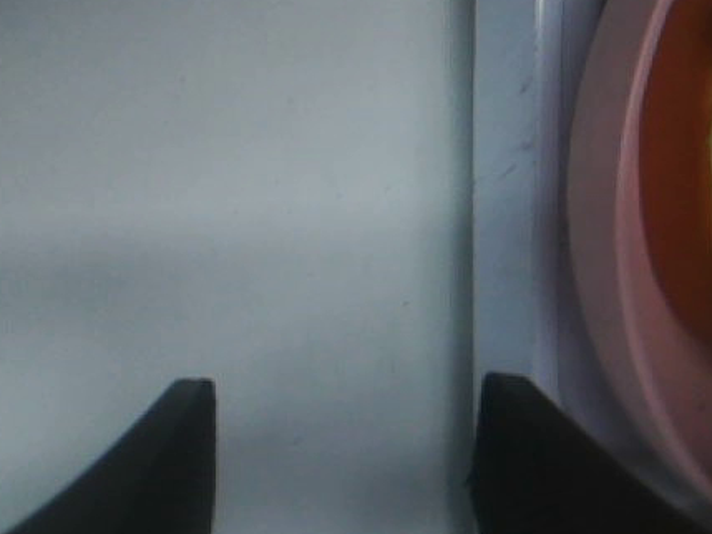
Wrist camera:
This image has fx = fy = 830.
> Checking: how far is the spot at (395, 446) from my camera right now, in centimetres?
Estimated at 26cm.
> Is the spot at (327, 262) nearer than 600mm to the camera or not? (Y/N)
Y
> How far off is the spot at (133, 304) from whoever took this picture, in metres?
Somewhere near 0.22m.
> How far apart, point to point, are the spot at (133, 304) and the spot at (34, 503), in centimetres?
Around 6cm, point to point.
